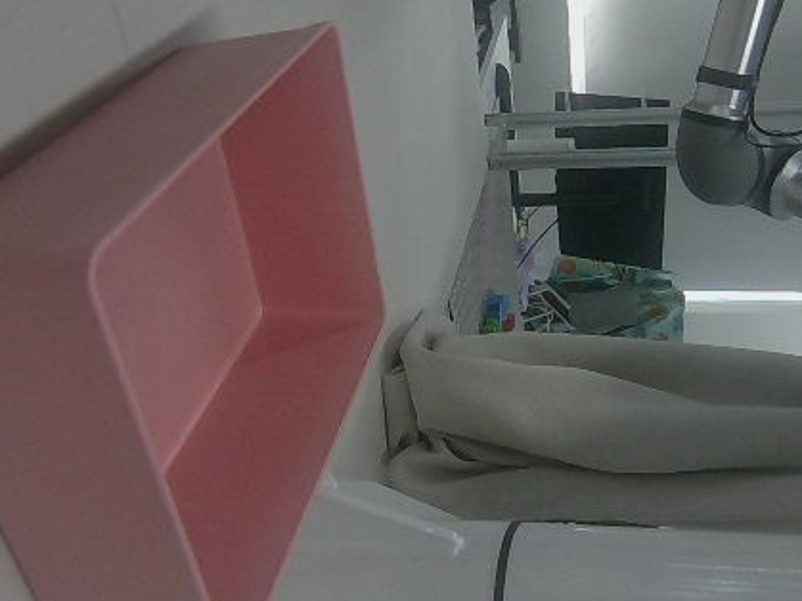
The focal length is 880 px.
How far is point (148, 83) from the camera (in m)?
0.515
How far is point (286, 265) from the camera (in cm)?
68.6
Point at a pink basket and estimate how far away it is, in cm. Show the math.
Pixel: (140, 324)
Edge pixels: (85, 119), (295, 530)
Span in pixels = √((295 − 85)² + (530 − 119)²) = 462 px
Physical span ≈ 25.5 cm
Distance = focal length × physical span / span in pixels = 880 × 25.5 / 462 = 48.6 cm
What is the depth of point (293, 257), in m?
0.681
